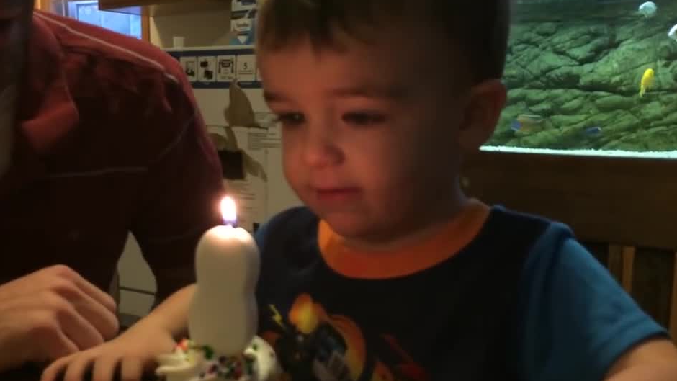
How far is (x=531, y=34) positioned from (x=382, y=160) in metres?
2.88

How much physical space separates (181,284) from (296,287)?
360 millimetres

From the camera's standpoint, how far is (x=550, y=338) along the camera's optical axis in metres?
0.66

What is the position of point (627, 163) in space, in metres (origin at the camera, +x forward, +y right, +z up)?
(0.90, 0.33, 0.03)

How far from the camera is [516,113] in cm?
343

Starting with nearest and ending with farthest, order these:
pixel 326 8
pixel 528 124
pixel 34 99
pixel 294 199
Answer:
pixel 326 8 < pixel 34 99 < pixel 294 199 < pixel 528 124

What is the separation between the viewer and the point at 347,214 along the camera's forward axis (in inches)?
27.2

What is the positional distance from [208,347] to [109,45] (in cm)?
76

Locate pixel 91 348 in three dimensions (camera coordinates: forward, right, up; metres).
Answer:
(0.80, -0.25, -0.16)

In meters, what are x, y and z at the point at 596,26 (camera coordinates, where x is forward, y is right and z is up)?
(3.28, 1.06, 0.67)

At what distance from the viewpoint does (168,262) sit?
115 centimetres

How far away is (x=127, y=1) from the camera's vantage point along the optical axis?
3.97 metres

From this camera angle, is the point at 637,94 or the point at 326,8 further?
the point at 637,94

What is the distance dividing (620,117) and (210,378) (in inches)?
120

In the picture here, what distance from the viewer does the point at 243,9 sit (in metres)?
3.45

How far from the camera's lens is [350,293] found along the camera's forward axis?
0.77 metres

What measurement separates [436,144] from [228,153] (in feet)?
8.07

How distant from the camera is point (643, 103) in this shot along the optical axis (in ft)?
10.6

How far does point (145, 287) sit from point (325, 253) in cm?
268

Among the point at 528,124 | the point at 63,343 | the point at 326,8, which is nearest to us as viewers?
the point at 326,8

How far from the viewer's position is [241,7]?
3447 mm

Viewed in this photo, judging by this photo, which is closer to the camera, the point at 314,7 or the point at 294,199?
the point at 314,7
